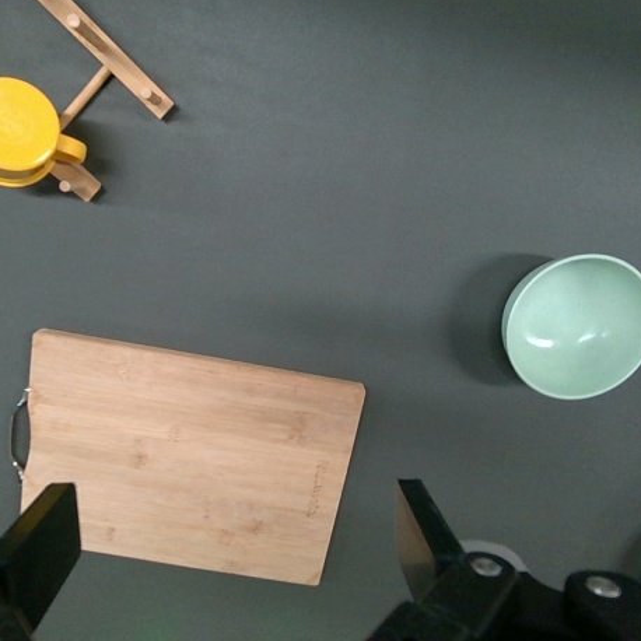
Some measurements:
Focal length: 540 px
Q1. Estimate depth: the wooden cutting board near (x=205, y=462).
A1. 55.9 centimetres or so.

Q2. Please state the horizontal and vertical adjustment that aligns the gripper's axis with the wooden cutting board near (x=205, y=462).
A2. Shift 6.0 centimetres to the left and 12.8 centimetres down.

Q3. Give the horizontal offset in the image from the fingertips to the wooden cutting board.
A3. Best guess: 6.0 centimetres to the left.

